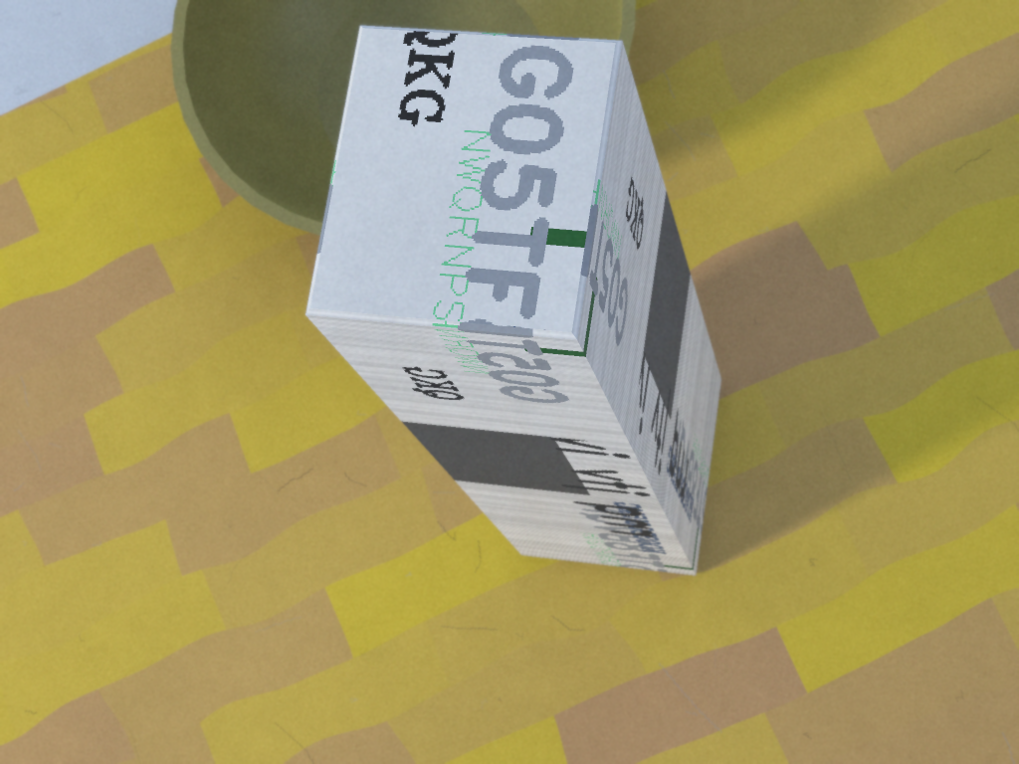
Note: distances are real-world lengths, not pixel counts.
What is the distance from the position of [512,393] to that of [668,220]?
0.183ft

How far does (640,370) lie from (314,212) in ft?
0.480

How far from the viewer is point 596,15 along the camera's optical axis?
458 mm

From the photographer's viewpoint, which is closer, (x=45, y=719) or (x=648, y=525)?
(x=648, y=525)

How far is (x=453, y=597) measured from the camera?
1.454 ft

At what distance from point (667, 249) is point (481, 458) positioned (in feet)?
0.164

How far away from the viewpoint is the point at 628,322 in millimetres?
311

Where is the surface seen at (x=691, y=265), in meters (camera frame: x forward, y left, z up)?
(0.455, -0.042, 0.027)

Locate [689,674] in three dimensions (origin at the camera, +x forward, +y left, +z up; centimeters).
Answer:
(42.8, -3.9, -6.4)

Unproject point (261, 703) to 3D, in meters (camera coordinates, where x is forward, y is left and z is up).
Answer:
(0.444, 0.056, -0.073)

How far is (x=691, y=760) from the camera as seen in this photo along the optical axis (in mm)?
423

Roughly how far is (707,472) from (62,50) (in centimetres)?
20.3

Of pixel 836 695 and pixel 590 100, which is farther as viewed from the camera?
pixel 836 695

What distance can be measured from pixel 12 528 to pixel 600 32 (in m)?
0.183

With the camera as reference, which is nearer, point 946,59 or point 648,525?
point 648,525

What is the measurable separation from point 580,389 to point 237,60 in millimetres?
206

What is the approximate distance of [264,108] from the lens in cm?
47.2

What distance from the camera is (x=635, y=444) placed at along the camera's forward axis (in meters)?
0.330

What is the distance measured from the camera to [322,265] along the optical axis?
0.280m

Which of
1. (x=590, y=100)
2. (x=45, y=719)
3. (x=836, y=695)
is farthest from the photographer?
(x=45, y=719)

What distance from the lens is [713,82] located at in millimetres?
467

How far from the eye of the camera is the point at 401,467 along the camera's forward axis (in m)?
0.454

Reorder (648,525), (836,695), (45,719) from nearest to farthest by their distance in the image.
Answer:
(648,525) → (836,695) → (45,719)
